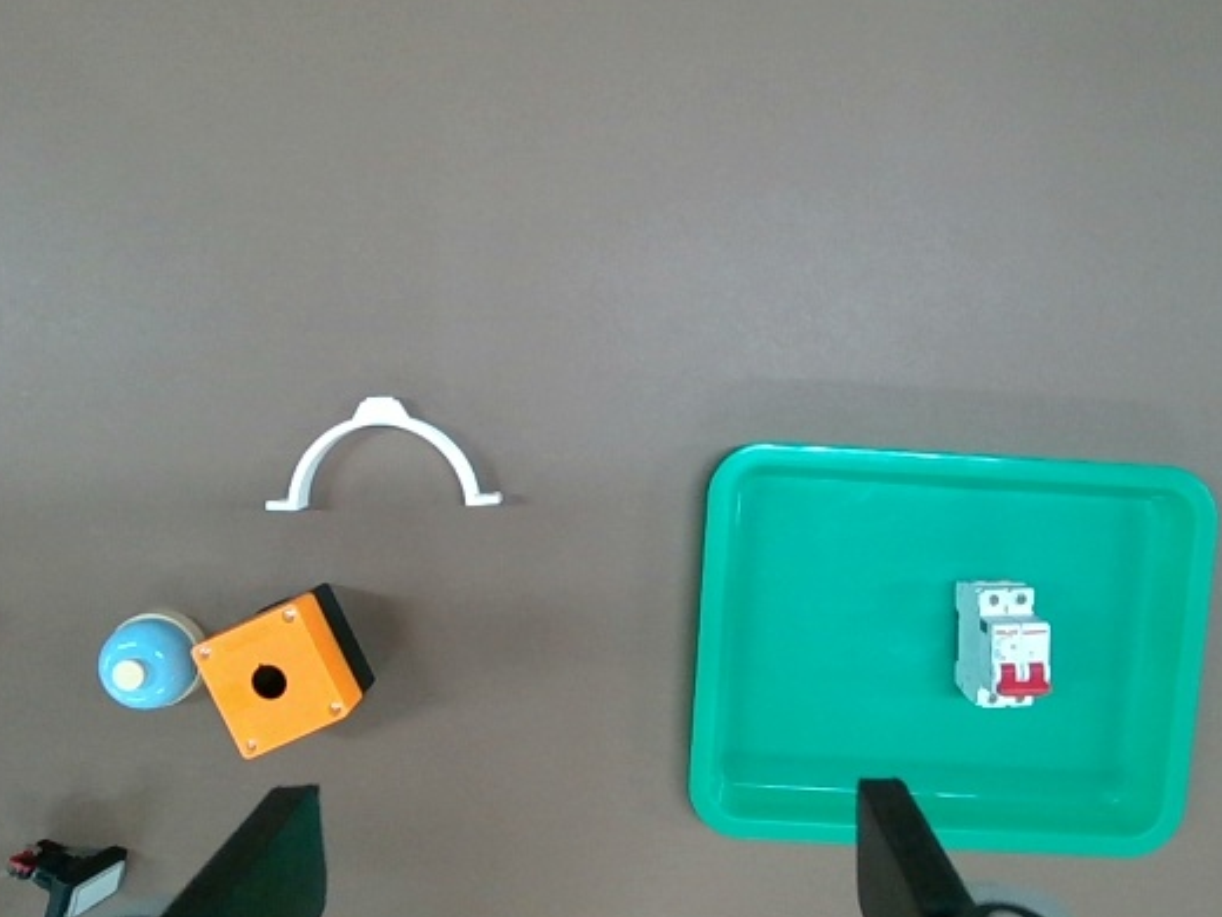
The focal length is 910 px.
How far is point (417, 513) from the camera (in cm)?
60.7
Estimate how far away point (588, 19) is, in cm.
57.9
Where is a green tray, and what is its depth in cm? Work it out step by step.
Location: (840, 546)
Edges: (700, 636), (1199, 666)
Apparent size = √((1199 - 700)² + (666 - 636)²) = 500 px
Real size ≈ 32.5 cm
Distance = focal length · real size / apparent size = 910 · 32.5 / 500 = 59.1 cm
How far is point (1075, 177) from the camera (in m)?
0.59
